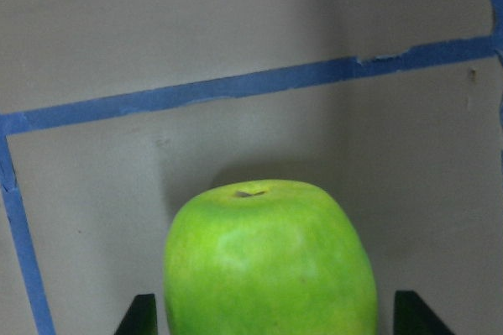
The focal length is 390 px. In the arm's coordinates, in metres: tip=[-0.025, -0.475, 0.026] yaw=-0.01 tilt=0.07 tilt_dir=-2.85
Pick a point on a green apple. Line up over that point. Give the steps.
Green apple: at (269, 281)
Spot straight below the gripper: (272, 301)
Error right in the image: about 0.000 m
Error up in the image: about 0.021 m
Image right, in the arm's axes = (cos(yaw), sin(yaw)) = (cos(-0.01), sin(-0.01)) = (1.000, -0.010)
Image up, in the arm's axes = (-sin(yaw), cos(yaw)) = (0.010, 1.000)
Move = error right * image right + error up * image up = 0.000 * (1.000, -0.010) + 0.021 * (0.010, 1.000) = (0.000, 0.021) m
New position = tip + move = (-0.025, -0.475) + (0.000, 0.021) = (-0.025, -0.454) m
Distance to move = sqrt(0.000^2 + 0.021^2) = 0.021 m
Already lined up (within 0.02 m)? 0.021 >= 0.02, so no
